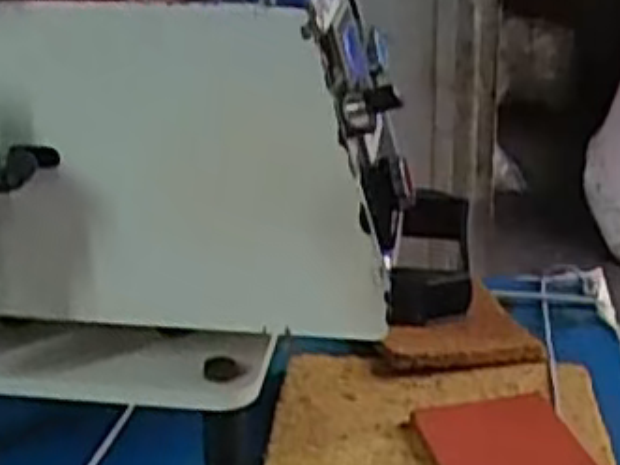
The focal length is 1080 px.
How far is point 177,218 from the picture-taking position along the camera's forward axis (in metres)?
0.509

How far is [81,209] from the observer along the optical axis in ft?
1.702

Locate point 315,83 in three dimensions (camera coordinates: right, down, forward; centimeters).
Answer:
(0.2, -6.6, 48.0)

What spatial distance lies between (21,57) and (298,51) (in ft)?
0.408

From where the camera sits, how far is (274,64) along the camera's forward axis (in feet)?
1.537

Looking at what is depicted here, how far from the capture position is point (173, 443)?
1.860ft

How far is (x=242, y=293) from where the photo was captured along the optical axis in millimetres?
524

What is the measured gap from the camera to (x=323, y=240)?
50.3 centimetres

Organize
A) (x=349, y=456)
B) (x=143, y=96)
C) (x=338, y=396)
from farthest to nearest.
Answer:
(x=338, y=396)
(x=349, y=456)
(x=143, y=96)

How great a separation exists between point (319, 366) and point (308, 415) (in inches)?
2.02

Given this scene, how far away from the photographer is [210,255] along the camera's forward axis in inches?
20.31

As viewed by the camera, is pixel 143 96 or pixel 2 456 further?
pixel 2 456

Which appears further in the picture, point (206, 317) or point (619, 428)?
point (619, 428)

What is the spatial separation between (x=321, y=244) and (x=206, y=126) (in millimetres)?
80

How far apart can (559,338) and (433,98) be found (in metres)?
1.007

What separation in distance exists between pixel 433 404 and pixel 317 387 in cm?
7.0

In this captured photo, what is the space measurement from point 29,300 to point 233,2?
0.611 ft

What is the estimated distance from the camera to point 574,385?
2.126 ft

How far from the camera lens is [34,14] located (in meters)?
0.464

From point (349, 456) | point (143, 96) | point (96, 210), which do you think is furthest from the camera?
point (349, 456)

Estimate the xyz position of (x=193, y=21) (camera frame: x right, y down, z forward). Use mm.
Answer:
(-50, -91, 467)

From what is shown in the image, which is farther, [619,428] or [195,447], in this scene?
[619,428]

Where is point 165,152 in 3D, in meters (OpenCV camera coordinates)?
(-0.065, -0.036, 0.487)
